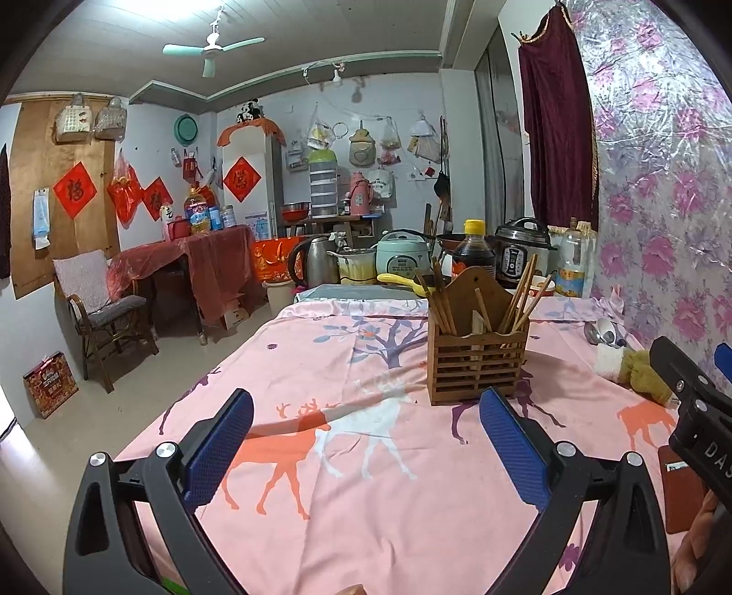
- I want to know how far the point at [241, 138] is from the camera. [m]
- 2.10 metres.
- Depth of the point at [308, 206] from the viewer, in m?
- 2.24 metres.
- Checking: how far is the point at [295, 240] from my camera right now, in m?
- 2.11 metres.
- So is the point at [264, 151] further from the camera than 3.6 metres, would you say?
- No.
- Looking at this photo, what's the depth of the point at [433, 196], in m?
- 2.41 metres.
